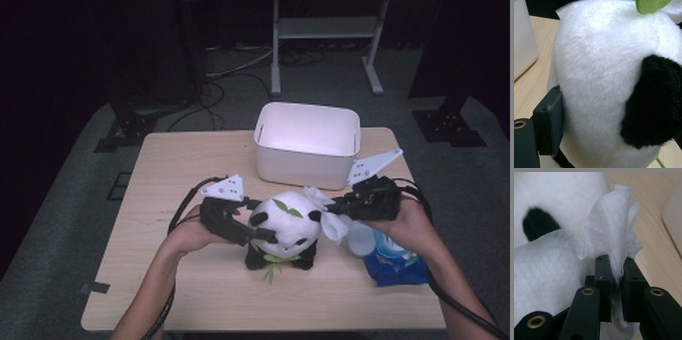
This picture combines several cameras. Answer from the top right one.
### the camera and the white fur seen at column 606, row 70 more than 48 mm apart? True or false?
true

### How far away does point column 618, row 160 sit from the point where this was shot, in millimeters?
83 mm

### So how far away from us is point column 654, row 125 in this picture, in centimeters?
6.7 cm

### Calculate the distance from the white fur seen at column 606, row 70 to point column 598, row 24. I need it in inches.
1.1 in

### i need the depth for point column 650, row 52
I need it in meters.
0.073 m

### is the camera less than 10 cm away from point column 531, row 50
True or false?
false

